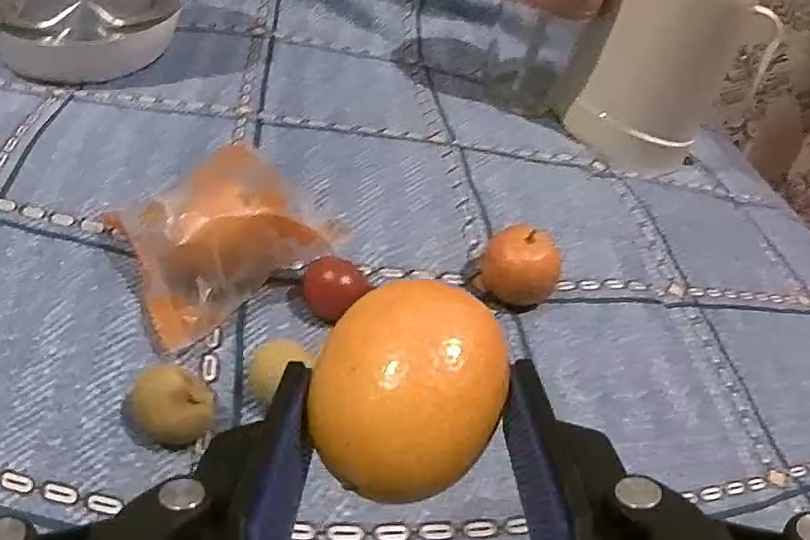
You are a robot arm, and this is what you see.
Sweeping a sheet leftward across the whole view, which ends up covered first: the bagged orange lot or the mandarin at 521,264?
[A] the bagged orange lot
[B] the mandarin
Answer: [B]
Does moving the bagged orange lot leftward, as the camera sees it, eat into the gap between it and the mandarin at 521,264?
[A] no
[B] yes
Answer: [A]
